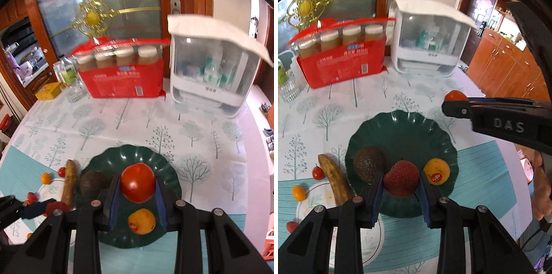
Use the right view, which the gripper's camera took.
(1) Could a parallel gripper set to 6cm close around the dark red speckled strawberry-like fruit near (400, 177)? Yes or no?
Solution: Yes
(2) Judging from the image, how far is the cherry tomato near (317, 172) from the white appliance near (427, 42)? Round it.
Solution: Approximately 49cm.
(3) Which object, the white appliance near (427, 42) or the brown banana near (334, 178), has more distance to the camera?
Solution: I think the white appliance.
